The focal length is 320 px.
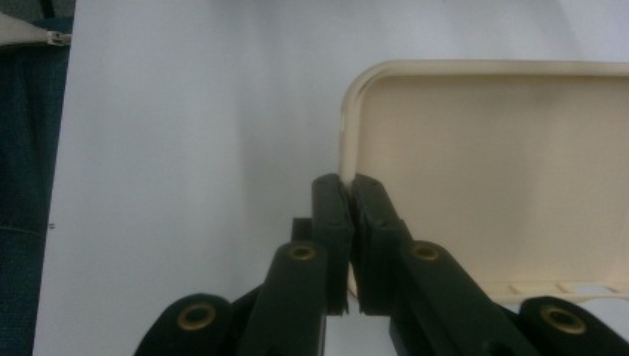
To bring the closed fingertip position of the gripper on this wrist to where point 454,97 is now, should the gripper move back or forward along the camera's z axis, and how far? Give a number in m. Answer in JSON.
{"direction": "back", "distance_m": 0.018}

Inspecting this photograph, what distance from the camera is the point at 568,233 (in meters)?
0.11

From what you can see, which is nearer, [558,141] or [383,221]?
[383,221]

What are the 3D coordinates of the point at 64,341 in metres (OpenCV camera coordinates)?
(-0.119, 0.078, 0.152)

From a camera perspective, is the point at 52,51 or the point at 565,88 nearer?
the point at 565,88

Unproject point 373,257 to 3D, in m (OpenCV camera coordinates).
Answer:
(0.013, 0.018, 0.073)

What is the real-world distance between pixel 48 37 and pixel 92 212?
5.42 inches

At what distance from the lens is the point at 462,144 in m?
0.10

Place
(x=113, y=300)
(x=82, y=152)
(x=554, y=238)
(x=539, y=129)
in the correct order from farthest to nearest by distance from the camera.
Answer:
(x=82, y=152) > (x=113, y=300) > (x=554, y=238) > (x=539, y=129)

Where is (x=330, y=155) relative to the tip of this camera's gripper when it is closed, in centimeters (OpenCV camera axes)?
(0.1, -2.1, 9.4)

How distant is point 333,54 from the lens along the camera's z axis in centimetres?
23.3

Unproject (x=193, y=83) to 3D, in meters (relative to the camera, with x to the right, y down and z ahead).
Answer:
(-0.078, -0.060, 0.207)

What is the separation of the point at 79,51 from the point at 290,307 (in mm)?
228

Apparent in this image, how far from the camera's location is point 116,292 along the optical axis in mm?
162

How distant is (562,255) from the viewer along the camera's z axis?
0.12 metres

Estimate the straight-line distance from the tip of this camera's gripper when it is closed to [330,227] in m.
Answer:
0.04

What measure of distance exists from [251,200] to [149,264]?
63 mm

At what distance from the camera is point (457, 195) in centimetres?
10.4

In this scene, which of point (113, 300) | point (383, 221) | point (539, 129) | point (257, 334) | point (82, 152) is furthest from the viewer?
point (82, 152)

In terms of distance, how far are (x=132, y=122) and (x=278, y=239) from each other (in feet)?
0.37

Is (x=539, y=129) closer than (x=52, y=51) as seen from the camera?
Yes

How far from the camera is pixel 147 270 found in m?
0.17

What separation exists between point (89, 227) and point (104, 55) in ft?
0.36

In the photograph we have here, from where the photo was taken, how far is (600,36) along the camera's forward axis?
0.945 feet

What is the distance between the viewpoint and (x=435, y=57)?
24.8 centimetres

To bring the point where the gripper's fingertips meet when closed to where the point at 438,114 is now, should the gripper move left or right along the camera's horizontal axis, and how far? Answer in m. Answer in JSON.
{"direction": "right", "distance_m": 0.028}
